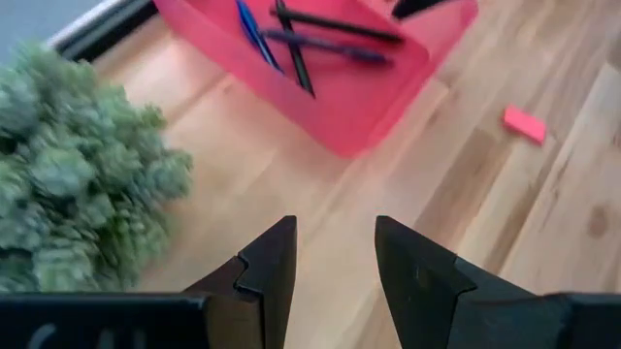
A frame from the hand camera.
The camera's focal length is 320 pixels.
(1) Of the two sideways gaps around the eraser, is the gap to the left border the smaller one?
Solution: no
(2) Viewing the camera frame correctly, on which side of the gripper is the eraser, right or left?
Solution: right
